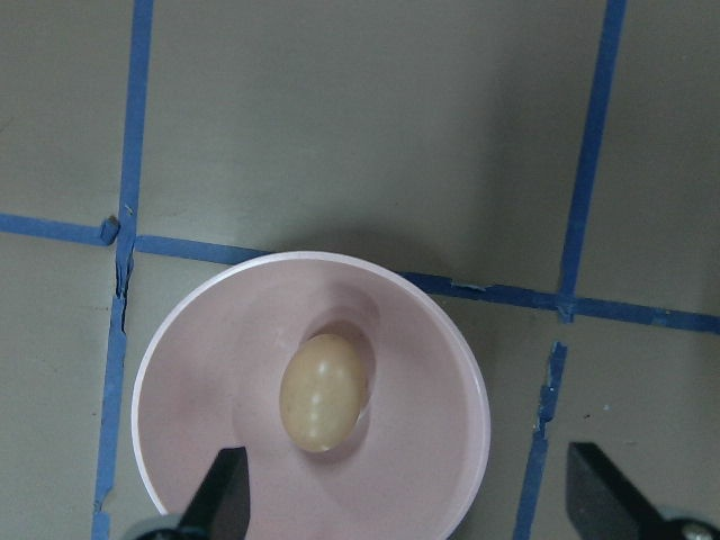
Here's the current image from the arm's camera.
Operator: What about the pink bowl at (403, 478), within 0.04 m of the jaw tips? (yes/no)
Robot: No.
